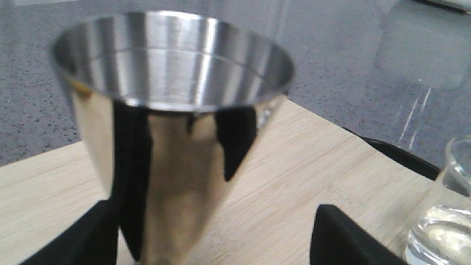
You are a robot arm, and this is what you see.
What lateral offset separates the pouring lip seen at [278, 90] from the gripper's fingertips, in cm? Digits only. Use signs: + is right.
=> 1.2
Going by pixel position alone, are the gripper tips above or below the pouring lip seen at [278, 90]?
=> Below
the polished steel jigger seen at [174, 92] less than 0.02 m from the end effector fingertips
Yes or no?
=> No
